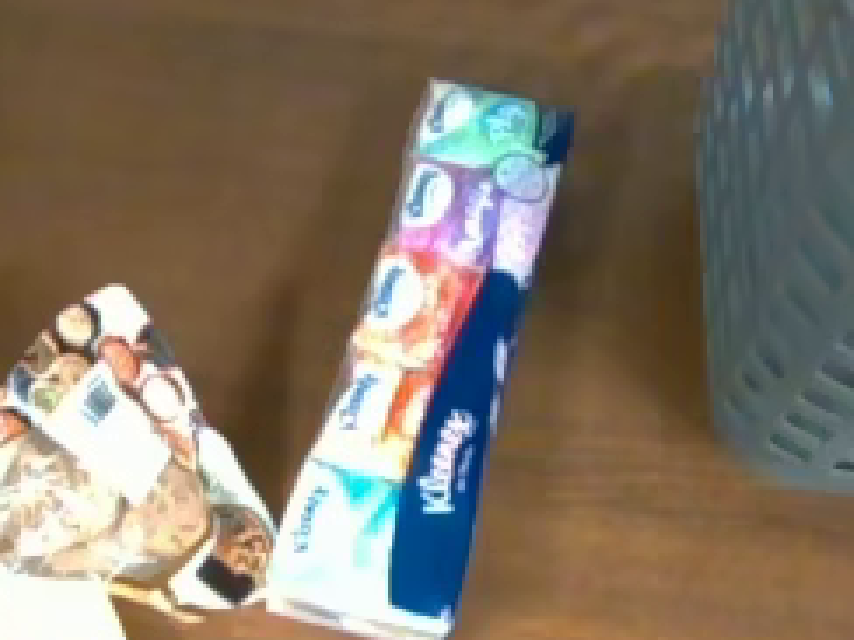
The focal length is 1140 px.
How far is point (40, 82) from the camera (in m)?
0.625
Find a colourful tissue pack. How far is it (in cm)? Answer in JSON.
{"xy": [379, 515], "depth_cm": 44.0}
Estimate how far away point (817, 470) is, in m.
0.477
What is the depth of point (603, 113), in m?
0.614
